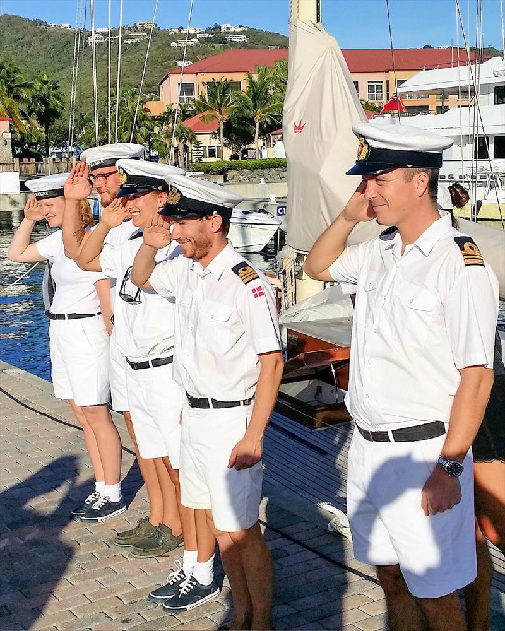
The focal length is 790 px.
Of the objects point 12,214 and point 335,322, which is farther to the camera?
point 12,214

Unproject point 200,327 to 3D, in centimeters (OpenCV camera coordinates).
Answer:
(-22, 5, 336)

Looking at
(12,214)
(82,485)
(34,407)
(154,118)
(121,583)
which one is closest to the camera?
(121,583)

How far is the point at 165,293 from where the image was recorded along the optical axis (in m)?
3.84

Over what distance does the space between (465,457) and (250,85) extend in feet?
207

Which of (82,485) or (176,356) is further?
(82,485)

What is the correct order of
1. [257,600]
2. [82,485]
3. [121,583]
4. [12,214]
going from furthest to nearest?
[12,214]
[82,485]
[121,583]
[257,600]

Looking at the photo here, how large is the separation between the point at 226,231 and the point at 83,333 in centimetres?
179

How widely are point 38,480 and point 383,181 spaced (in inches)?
155

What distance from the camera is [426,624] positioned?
301 centimetres

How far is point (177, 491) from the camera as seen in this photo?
14.2 ft

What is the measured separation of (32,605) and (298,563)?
1.39m

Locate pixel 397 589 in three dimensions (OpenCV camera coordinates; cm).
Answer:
(54, 102, 295)

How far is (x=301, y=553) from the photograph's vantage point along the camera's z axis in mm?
4391

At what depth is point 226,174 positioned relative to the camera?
51.4 m

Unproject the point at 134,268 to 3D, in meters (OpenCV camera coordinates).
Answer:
(-0.57, -0.23, 3.84)

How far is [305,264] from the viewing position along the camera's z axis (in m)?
3.20

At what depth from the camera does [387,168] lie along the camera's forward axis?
2.66m

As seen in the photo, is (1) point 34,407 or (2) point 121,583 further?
(1) point 34,407

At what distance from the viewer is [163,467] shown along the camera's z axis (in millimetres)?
4445

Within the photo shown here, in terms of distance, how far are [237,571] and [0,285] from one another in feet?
76.4

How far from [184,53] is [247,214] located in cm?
2715

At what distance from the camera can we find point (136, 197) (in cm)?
383
